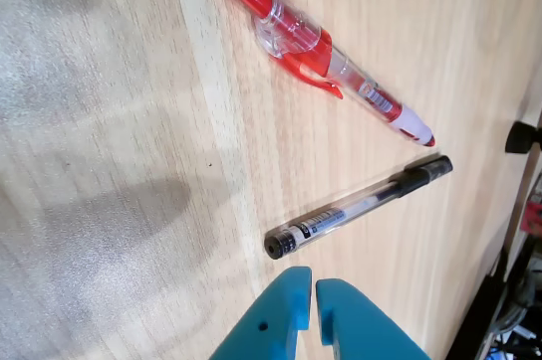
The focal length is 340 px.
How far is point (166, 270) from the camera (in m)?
0.129
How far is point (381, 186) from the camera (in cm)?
21.2
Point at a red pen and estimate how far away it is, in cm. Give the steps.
Location: (297, 43)
Edges: (311, 84), (338, 50)
Apparent size = sqrt((338 - 311)^2 + (84 - 50)^2) = 43 px
Physical size: about 1.6 cm
Depth = focal length * physical size / apparent size = 340 * 1.6 / 43 = 12.7 cm
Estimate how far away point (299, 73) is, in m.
0.135
